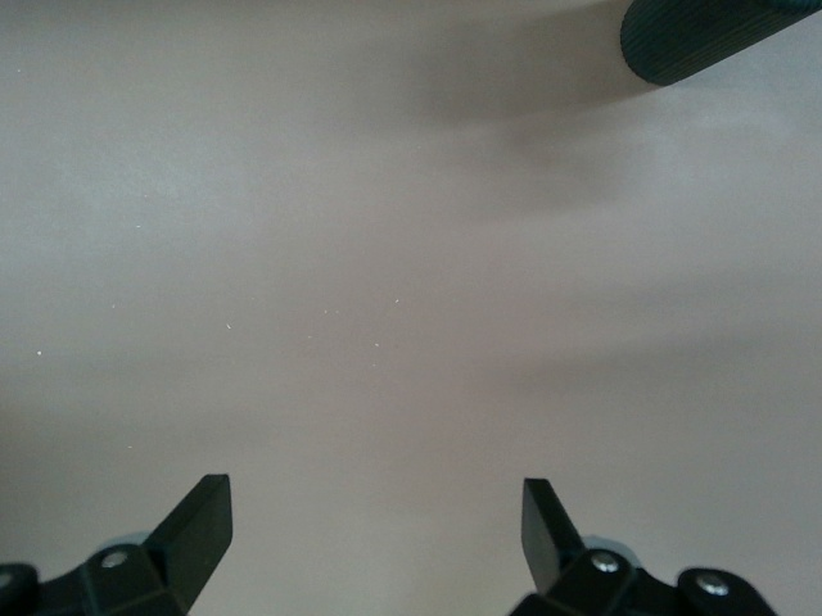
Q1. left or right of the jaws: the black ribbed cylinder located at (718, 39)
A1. Right

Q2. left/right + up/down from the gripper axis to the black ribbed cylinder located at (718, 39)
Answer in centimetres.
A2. Right 25.3 cm, then up 24.6 cm

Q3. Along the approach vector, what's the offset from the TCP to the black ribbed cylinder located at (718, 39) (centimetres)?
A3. About 25.1 cm

